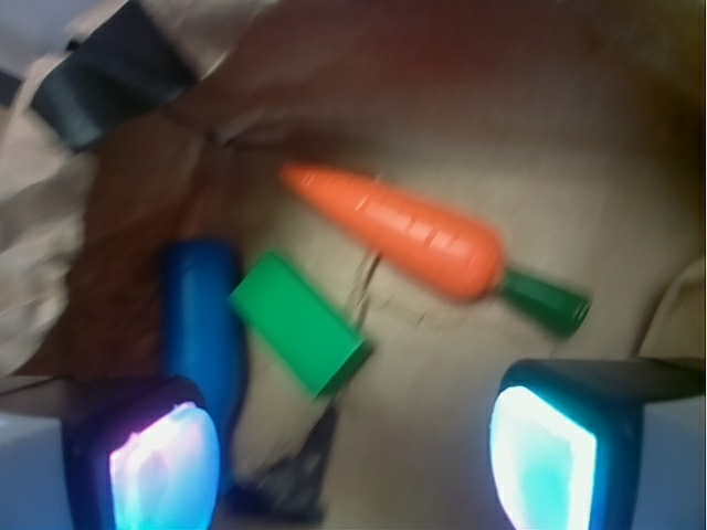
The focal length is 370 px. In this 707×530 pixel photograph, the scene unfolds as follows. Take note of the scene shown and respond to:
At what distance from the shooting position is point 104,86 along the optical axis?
0.253ft

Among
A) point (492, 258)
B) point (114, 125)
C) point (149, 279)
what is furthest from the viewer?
point (149, 279)

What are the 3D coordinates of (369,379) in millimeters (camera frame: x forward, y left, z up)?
(154, -14, -46)

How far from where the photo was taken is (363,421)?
0.503ft

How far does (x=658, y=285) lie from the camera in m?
0.124

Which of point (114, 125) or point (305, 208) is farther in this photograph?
point (305, 208)

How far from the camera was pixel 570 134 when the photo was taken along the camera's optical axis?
13.4 centimetres

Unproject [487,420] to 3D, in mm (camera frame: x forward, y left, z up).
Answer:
(139, -59, -58)

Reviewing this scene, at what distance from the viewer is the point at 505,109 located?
0.454 ft

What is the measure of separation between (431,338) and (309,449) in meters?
0.072

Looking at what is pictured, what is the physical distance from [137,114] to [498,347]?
141mm

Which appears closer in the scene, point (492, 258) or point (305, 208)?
point (492, 258)

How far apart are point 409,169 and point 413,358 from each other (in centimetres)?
8.0

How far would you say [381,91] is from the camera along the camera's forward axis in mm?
144

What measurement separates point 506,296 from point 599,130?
0.239 ft

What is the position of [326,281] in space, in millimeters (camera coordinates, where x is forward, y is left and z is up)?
(164, 4, -5)

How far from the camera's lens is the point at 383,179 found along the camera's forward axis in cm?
16.0

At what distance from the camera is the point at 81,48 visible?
0.245 ft

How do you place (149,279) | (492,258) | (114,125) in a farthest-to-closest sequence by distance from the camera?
1. (149,279)
2. (492,258)
3. (114,125)

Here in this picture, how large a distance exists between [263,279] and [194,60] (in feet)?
0.294

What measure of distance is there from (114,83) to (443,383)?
0.144 metres

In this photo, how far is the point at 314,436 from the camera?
0.516 feet
